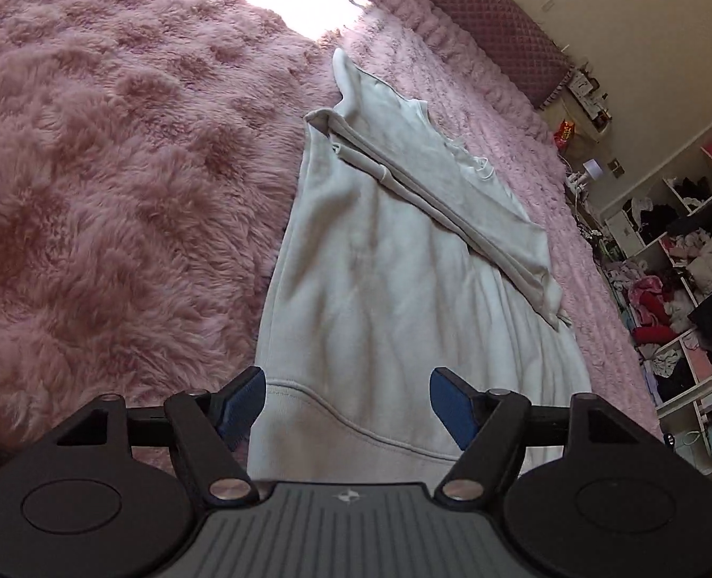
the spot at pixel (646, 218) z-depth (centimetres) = 241.9
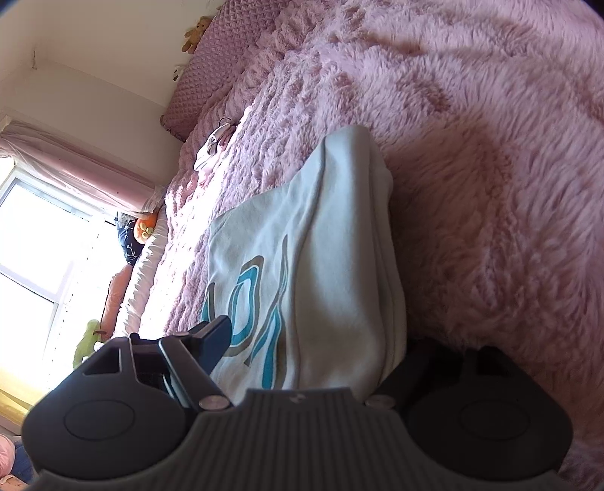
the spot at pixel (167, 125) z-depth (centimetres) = 192.9
